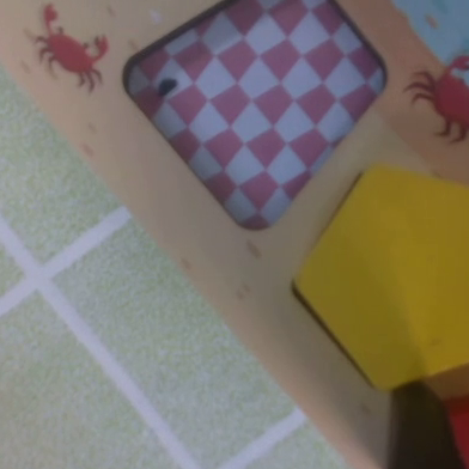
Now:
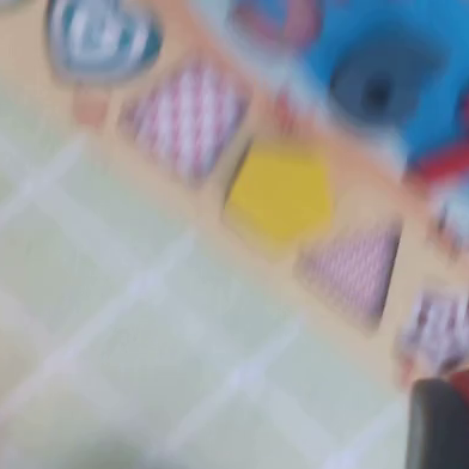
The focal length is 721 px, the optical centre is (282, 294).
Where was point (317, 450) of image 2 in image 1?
out of view
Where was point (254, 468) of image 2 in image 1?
out of view
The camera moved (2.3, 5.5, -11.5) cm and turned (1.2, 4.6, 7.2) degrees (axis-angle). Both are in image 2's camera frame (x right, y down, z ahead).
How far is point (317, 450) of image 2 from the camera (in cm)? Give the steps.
Same point in image 1: out of view, so can't triangulate
Depth by eye ≈ 25.1 cm
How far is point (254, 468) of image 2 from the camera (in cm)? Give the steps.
Same point in image 1: out of view, so can't triangulate
Depth by eye ≈ 25.0 cm
